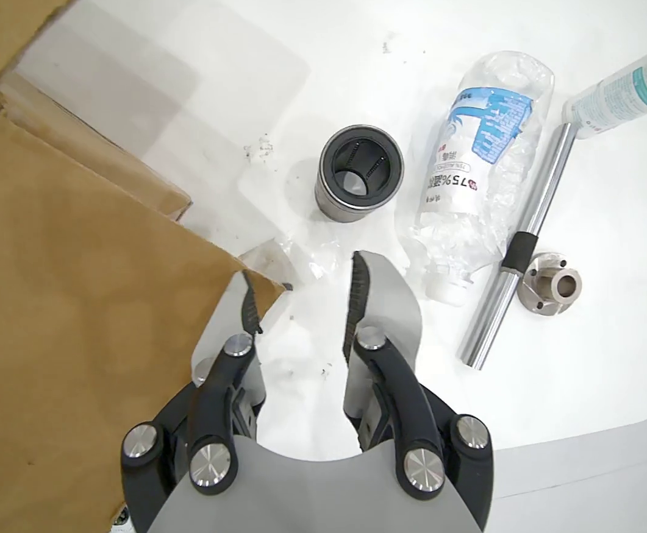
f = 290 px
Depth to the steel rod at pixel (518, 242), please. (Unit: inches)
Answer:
about 9.6 inches
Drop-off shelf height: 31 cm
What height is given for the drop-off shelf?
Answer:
31 cm
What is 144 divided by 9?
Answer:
16
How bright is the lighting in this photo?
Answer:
The scene is brightly lit, with the white surface looking very pale.
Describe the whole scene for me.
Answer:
A two-jaw gripper reaches over a white surface holding several metal parts, including a hollow cylinder, a rod and a flange. A clear plastic bottle lies near the rod, with part of another bottle at the right edge. Brown cardboard covers much of the left side.
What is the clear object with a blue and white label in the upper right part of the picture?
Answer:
A plastic bottle
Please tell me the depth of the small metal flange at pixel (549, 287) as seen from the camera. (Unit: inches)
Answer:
about 9.3 inches
